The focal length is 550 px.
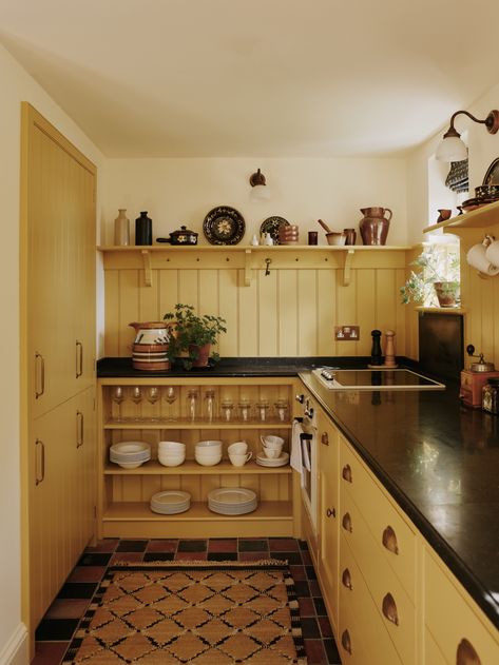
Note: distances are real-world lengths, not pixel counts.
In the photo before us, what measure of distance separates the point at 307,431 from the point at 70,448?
120 centimetres

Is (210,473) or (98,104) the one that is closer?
(98,104)

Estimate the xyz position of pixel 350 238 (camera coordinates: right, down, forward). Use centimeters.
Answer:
(65, -60, 354)

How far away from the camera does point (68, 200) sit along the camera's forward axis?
2758mm

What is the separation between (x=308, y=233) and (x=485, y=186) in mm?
1500

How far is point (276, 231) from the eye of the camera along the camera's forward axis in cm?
366

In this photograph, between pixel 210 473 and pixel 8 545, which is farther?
pixel 210 473

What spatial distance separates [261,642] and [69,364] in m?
1.55

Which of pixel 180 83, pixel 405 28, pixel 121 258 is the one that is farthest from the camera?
pixel 121 258

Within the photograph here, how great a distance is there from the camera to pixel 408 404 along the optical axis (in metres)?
2.36

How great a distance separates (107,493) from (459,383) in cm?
222

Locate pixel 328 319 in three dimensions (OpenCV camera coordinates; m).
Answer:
(0.53, -0.09, 3.72)

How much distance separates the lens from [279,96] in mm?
2641

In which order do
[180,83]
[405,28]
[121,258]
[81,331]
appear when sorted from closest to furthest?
[405,28], [180,83], [81,331], [121,258]

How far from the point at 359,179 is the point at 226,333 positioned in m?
1.37

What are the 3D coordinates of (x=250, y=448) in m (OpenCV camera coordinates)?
(0.01, 0.76, 3.63)

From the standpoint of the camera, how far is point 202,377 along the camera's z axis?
10.6 ft

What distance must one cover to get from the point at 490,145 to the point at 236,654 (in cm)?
248

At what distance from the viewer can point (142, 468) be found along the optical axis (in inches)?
134

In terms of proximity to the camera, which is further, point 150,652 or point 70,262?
point 70,262

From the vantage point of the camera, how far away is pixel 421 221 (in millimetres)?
3428

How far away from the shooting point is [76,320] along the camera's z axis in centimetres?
288

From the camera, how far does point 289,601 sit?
2.64 m
